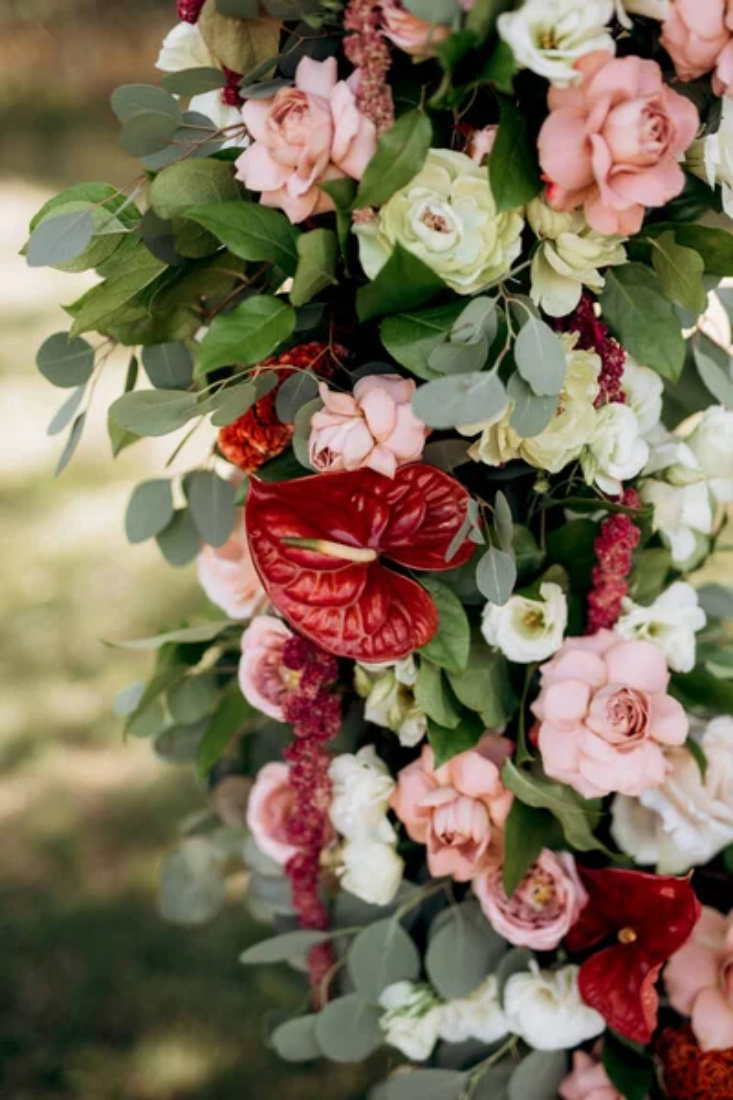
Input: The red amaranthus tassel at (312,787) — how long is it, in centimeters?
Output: 22.5
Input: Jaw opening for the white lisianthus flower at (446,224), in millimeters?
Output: 84
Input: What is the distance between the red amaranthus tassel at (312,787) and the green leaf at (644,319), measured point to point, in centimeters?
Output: 35.7
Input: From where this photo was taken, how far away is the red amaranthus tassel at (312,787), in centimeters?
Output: 111.8
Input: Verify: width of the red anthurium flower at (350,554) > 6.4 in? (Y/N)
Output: N
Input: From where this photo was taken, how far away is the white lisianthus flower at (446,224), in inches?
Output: 35.7
